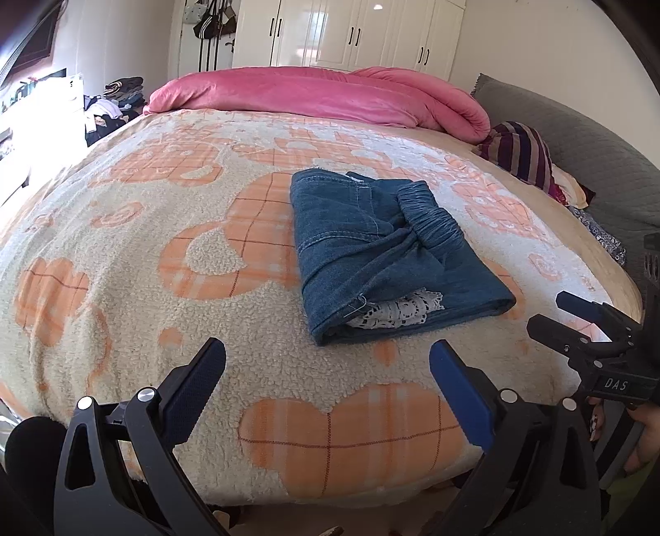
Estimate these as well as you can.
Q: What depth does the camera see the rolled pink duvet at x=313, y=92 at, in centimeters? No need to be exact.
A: 70 centimeters
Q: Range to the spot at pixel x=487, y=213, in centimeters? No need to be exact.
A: 38 centimeters
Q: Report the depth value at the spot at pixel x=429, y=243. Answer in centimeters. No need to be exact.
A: 18 centimeters
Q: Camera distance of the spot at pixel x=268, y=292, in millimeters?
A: 183 millimeters
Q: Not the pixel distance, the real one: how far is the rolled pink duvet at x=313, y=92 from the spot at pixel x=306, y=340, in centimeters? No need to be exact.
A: 85 centimeters
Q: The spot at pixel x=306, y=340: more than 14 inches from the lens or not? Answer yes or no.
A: no
